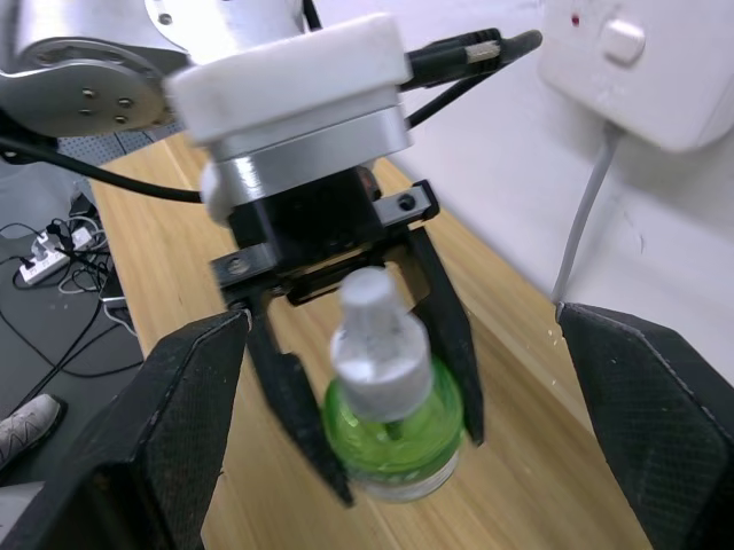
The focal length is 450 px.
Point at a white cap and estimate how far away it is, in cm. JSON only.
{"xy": [381, 350], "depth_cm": 10.8}
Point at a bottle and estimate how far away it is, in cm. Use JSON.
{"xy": [393, 411], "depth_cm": 11.3}
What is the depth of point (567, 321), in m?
0.100
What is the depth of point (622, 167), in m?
0.234
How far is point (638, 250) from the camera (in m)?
0.252
